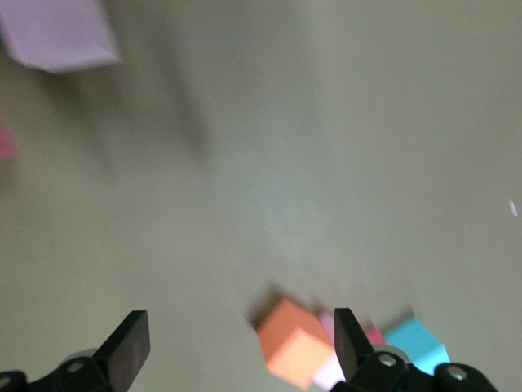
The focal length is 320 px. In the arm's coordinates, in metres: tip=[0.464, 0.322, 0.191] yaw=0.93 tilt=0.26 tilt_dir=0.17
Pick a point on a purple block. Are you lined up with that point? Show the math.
Purple block: at (53, 36)
Going straight down, the gripper lands at: (218, 202)
Offset right in the picture ≈ -0.110 m
Offset up in the picture ≈ 0.150 m
Picture right, in the arm's axes = (cos(yaw), sin(yaw)) = (cos(0.93), sin(0.93)) = (0.598, 0.802)
Picture up, in the arm's axes = (-sin(yaw), cos(yaw)) = (-0.802, 0.598)
Move = offset right × picture right + offset up × picture up = -0.110 × (0.598, 0.802) + 0.150 × (-0.802, 0.598) = (-0.186, 0.001) m
Target = tip + move = (0.464, 0.322) + (-0.186, 0.001) = (0.278, 0.323) m
Distance to move = √((-0.186)² + 0.001²) = 0.186 m
Lined up (within 0.02 m)? 0.186 ≥ 0.02, so no
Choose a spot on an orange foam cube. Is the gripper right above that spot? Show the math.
Orange foam cube: at (296, 345)
Going straight down, the gripper lands at: (218, 202)
Offset right in the picture ≈ 0.075 m
Offset up in the picture ≈ -0.155 m
Picture right, in the arm's axes = (cos(yaw), sin(yaw)) = (cos(0.93), sin(0.93)) = (0.598, 0.802)
Picture up, in the arm's axes = (-sin(yaw), cos(yaw)) = (-0.802, 0.598)
Move = offset right × picture right + offset up × picture up = 0.075 × (0.598, 0.802) + (-0.155) × (-0.802, 0.598) = (0.169, -0.033) m
Target = tip + move = (0.464, 0.322) + (0.169, -0.033) = (0.633, 0.289) m
Distance to move = √(0.169² + (-0.033)²) = 0.172 m
Lined up (within 0.02 m)? 0.172 ≥ 0.02, so no
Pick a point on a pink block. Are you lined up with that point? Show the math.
Pink block: at (8, 150)
Going straight down, the gripper lands at: (218, 202)
Offset right in the picture ≈ -0.191 m
Offset up in the picture ≈ 0.064 m
Picture right, in the arm's axes = (cos(yaw), sin(yaw)) = (cos(0.93), sin(0.93)) = (0.598, 0.802)
Picture up, in the arm's axes = (-sin(yaw), cos(yaw)) = (-0.802, 0.598)
Move = offset right × picture right + offset up × picture up = -0.191 × (0.598, 0.802) + 0.064 × (-0.802, 0.598) = (-0.166, -0.115) m
Target = tip + move = (0.464, 0.322) + (-0.166, -0.115) = (0.298, 0.207) m
Distance to move = √((-0.166)² + (-0.115)²) = 0.202 m
Lined up (within 0.02 m)? 0.202 ≥ 0.02, so no
